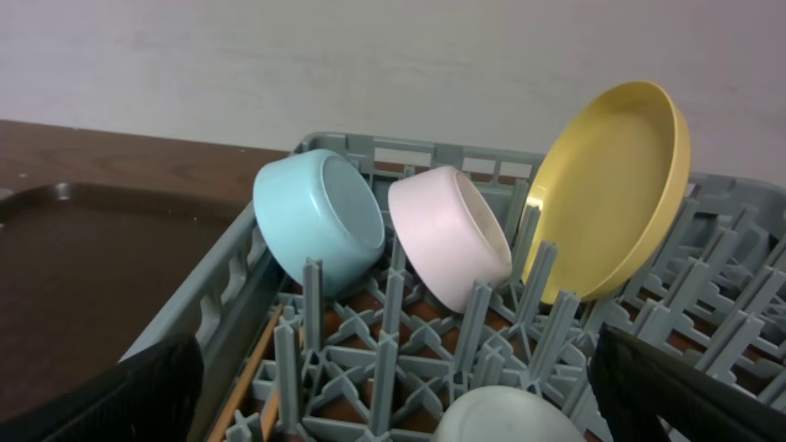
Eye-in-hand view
The move that takes the tool tip to the cup at (510,416), in its own frame, is 0.045 m right, 0.058 m down and 0.033 m forward.
